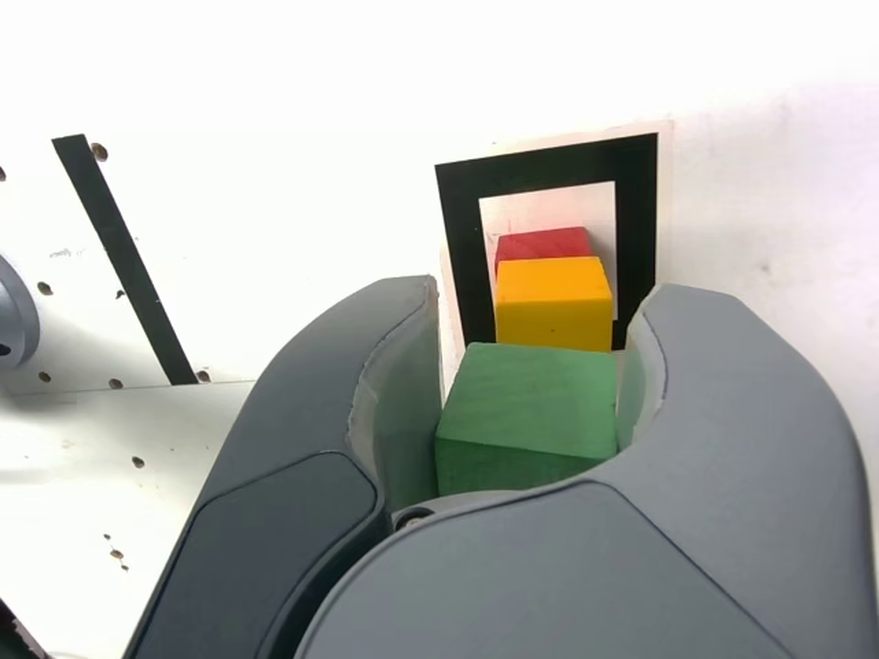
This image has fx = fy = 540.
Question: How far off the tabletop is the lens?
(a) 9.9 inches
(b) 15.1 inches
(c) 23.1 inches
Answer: a

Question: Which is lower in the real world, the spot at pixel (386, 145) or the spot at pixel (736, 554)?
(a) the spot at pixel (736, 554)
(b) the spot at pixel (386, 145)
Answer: b

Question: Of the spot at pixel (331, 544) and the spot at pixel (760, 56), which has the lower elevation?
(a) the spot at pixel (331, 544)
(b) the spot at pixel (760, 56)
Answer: b

